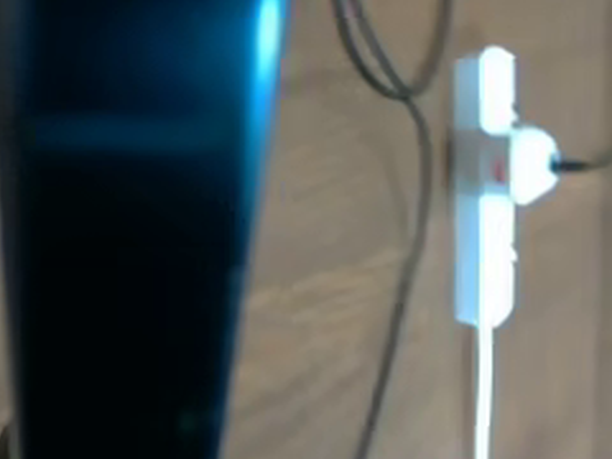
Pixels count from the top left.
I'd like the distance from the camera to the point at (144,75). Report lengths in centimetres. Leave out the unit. 4.3
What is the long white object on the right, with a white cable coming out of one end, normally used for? It is used to supply mains electricity to several devices from one wall socket.
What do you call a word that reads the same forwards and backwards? A palindrome
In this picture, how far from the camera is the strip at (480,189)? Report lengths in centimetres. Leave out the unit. 63.1
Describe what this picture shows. A blurry view of a brown surface with a large dark object edged in blue light on the left, a loose dark cable in the middle and a white power strip on the right.
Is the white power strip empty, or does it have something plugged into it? It has a plug in it.
